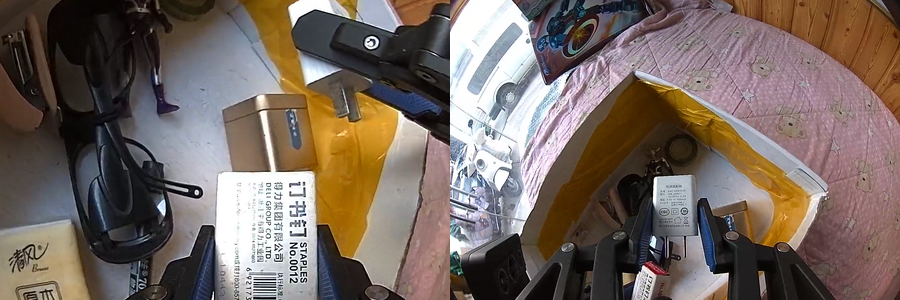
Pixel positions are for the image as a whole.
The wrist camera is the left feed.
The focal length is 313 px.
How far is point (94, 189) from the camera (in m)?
0.135
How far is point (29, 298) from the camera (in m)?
0.102
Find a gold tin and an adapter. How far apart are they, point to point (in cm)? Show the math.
Gold tin: at (269, 132), depth ≈ 19.0 cm
Adapter: at (334, 76), depth ≈ 11.1 cm
Gap in the image plane ≈ 2.8 cm
Depth gap = 19.0 - 11.1 = 7.9 cm
Straight-line distance = √(gap in the image plane² + depth gap²) = √(2.8² + 7.9²) = 8.4 cm
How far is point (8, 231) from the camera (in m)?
0.103
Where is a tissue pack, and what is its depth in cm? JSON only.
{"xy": [32, 284], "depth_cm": 10.5}
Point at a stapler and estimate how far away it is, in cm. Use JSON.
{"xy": [14, 82], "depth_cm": 11.5}
